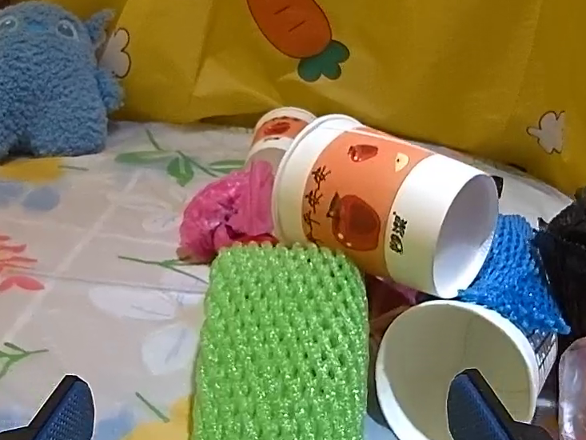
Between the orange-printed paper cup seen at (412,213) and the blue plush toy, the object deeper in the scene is the blue plush toy.
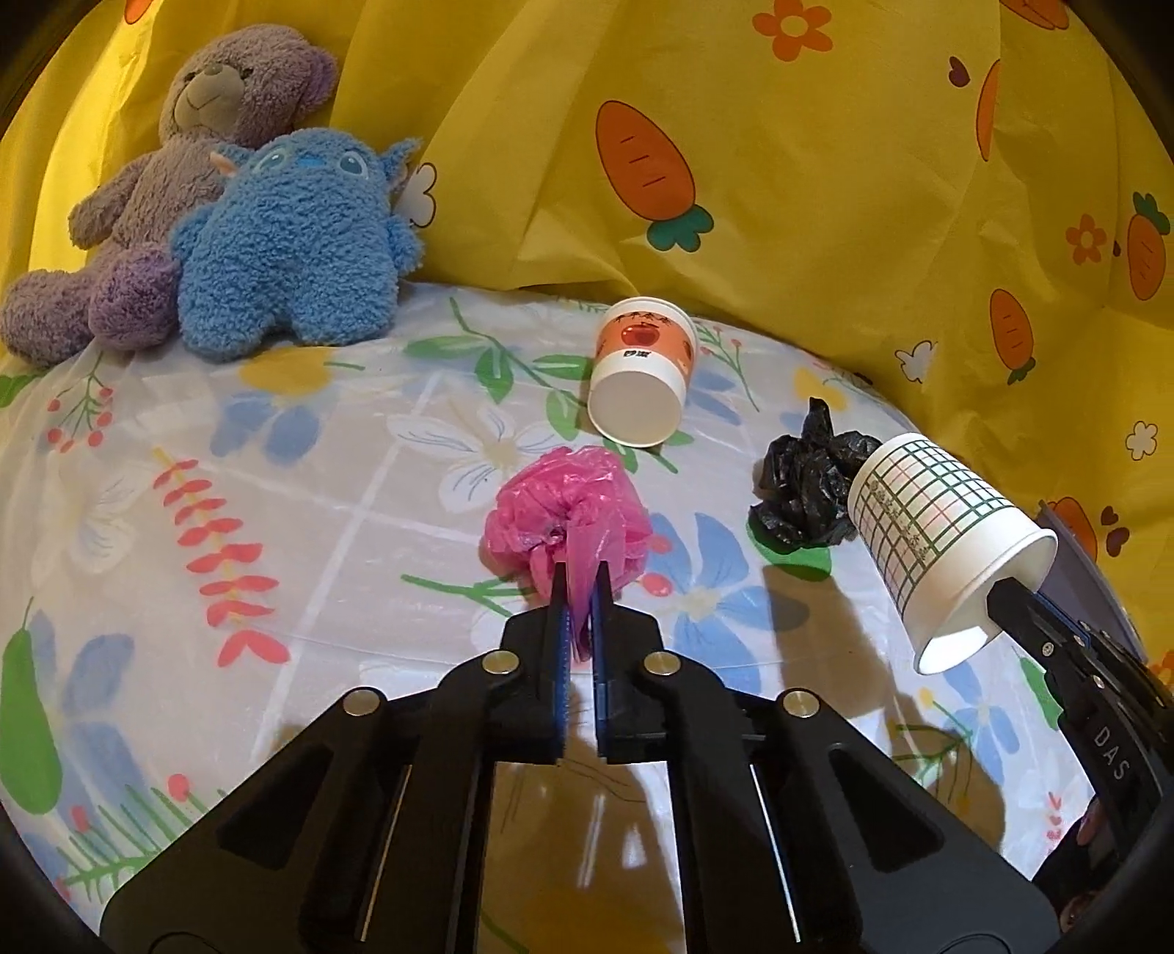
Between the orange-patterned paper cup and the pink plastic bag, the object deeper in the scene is the orange-patterned paper cup.
